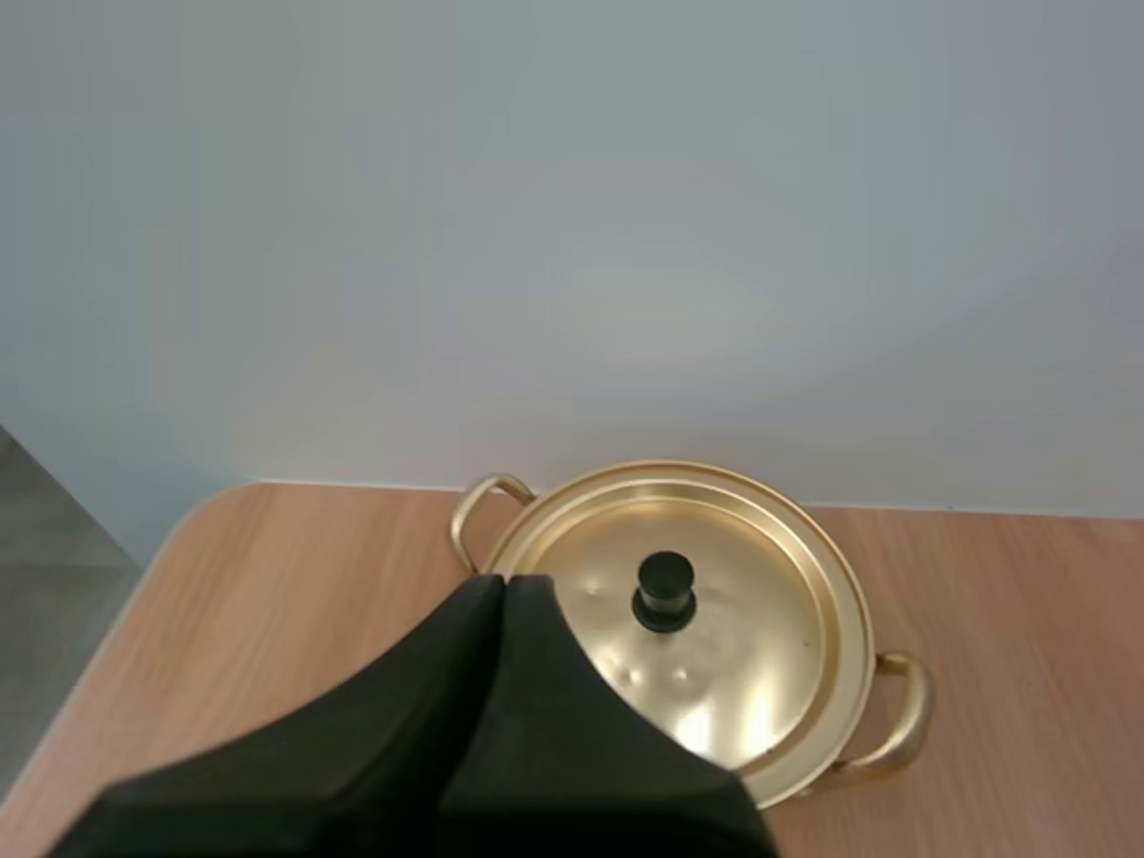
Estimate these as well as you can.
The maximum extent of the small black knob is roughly 3.4 cm.
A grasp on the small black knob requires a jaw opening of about 2.2 cm.
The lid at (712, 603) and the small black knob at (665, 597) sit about 3.3 cm from each other.
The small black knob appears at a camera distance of 28.1 cm.
